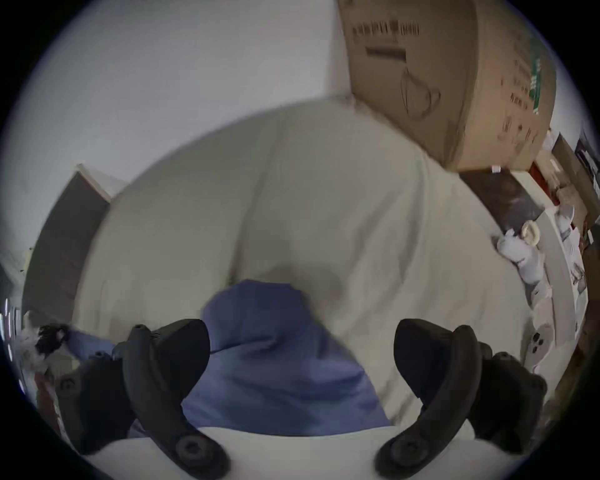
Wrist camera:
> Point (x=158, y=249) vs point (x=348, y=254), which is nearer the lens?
Point (x=348, y=254).
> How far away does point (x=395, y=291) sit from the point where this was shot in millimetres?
About 179 millimeters.
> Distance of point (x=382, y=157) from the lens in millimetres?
About 302 millimeters.
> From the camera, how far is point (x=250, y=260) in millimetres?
About 238 millimeters.
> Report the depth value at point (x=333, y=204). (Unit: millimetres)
About 261 millimeters.
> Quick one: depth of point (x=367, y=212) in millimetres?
About 241 millimeters.
